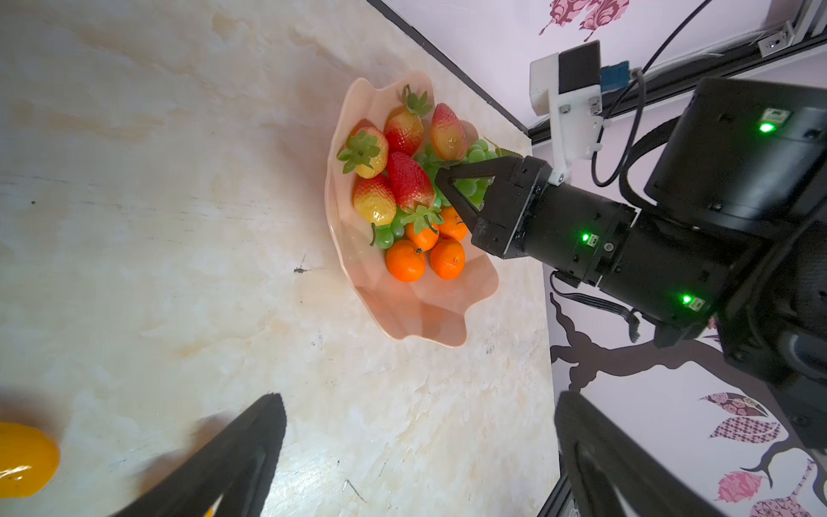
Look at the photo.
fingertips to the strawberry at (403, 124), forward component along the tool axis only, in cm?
23.2 cm.
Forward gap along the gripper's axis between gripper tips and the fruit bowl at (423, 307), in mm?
182 mm.
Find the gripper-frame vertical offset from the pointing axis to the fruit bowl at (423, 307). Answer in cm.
Down 10.1 cm.
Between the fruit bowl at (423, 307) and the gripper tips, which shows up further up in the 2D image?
The fruit bowl at (423, 307).
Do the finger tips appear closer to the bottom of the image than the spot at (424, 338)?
Yes.
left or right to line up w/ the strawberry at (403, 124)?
Left.
